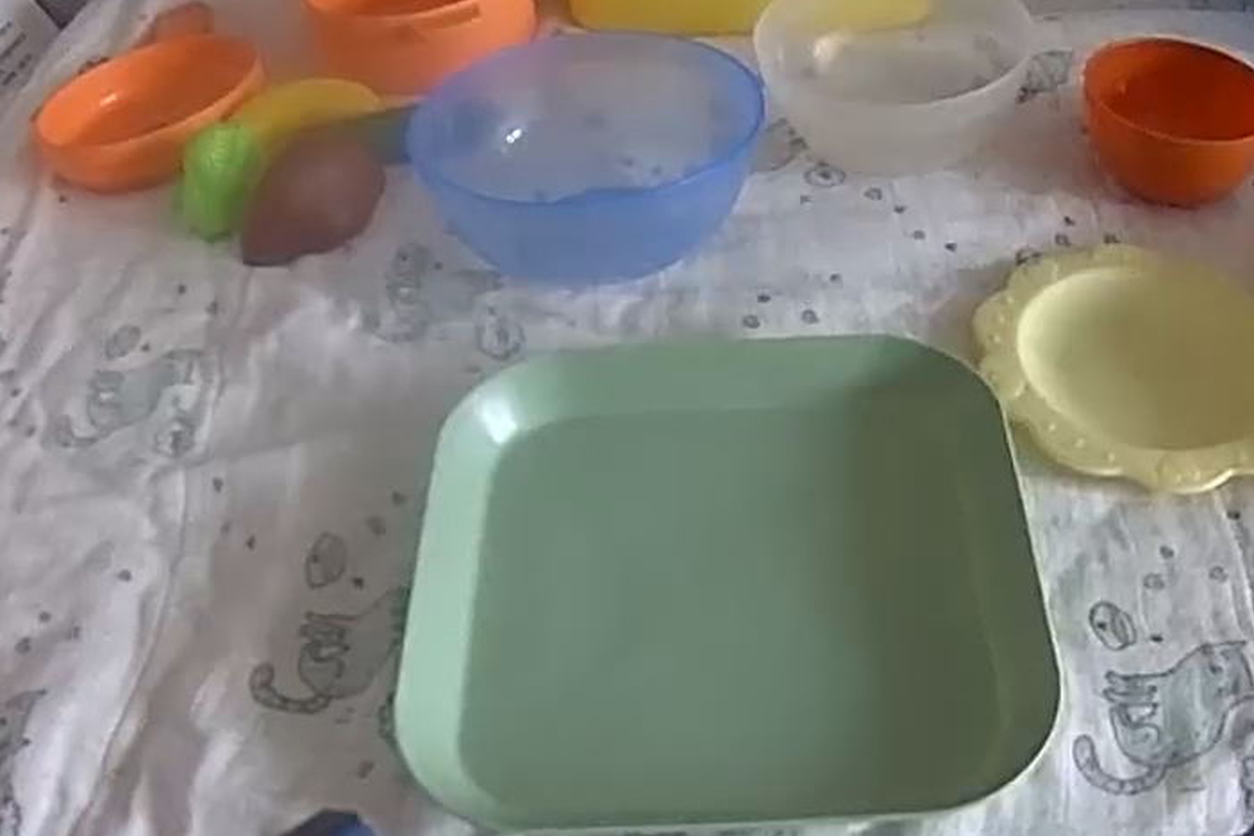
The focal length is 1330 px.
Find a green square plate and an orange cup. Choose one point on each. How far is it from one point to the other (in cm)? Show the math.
Green square plate: at (711, 577), depth ≈ 31.4 cm
Orange cup: at (1158, 143), depth ≈ 38.6 cm
Offset in the image plane ≈ 18.3 cm
Depth offset = 38.6 - 31.4 = 7.2 cm
Distance = √(offset in the image plane² + depth offset²) = √(18.3² + 7.2²) = 19.7 cm
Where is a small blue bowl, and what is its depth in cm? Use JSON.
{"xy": [583, 159], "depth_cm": 41.3}
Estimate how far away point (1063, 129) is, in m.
0.442
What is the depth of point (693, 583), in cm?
31.3
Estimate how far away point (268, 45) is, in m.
0.490
